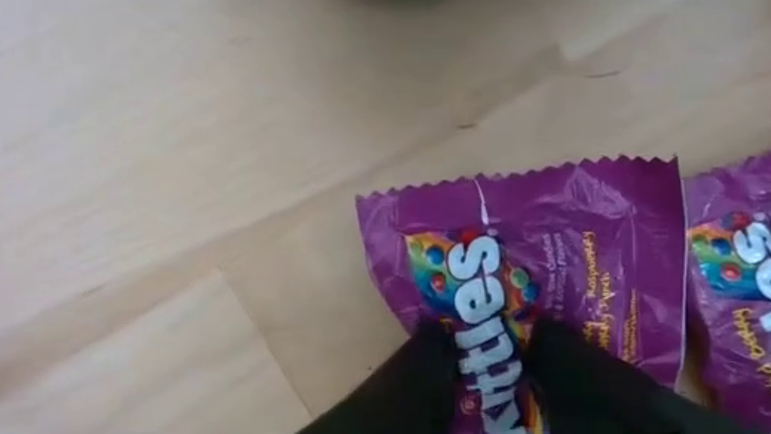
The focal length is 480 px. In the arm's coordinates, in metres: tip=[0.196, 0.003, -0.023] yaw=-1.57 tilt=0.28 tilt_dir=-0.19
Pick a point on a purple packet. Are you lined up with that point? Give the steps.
Purple packet: at (539, 311)
Spot straight below the gripper: (491, 346)
Error right in the image: about 0.008 m
Error up in the image: about 0.010 m
Image right, in the arm's axes = (cos(yaw), sin(yaw)) = (cos(-1.57), sin(-1.57)) = (0.001, -1.000)
Image up, in the arm's axes = (-sin(yaw), cos(yaw)) = (1.000, 0.001)
Move = error right * image right + error up * image up = 0.008 * (0.001, -1.000) + 0.010 * (1.000, 0.001) = (0.010, -0.008) m
Goal = tip + move = (0.196, 0.003) + (0.010, -0.008) = (0.206, -0.005) m
Distance to move = sqrt(0.010^2 + (-0.008)^2) = 0.013 m
Lined up (within 0.02 m)? 0.013 < 0.02, so yes
